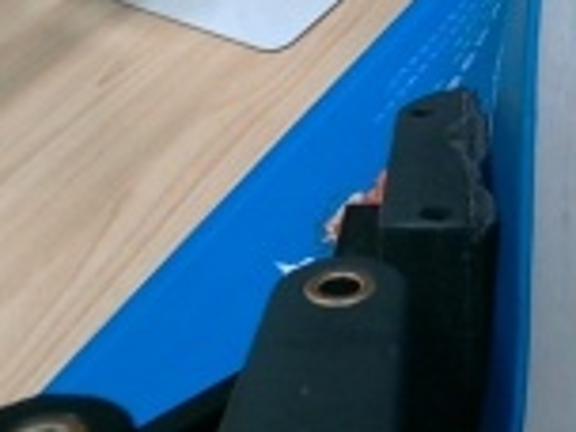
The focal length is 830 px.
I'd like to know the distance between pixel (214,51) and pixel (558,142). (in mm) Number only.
285
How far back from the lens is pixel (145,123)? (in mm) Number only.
331
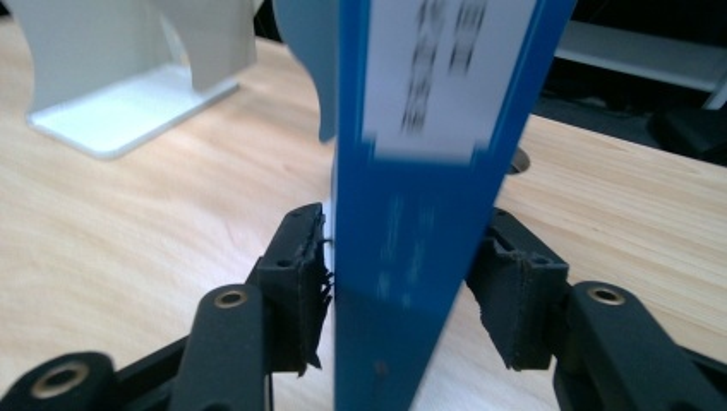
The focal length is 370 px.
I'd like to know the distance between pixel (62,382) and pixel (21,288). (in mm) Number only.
170
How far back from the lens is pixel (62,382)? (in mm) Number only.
51
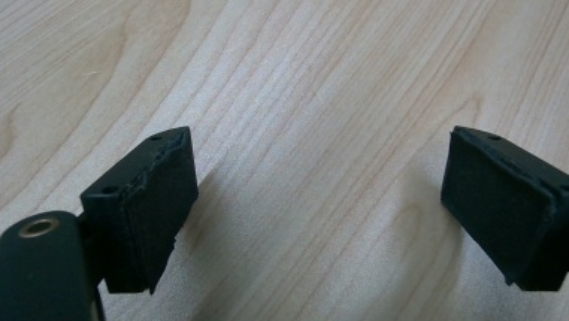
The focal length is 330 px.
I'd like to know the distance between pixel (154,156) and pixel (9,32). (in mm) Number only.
111
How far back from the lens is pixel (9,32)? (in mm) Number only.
133
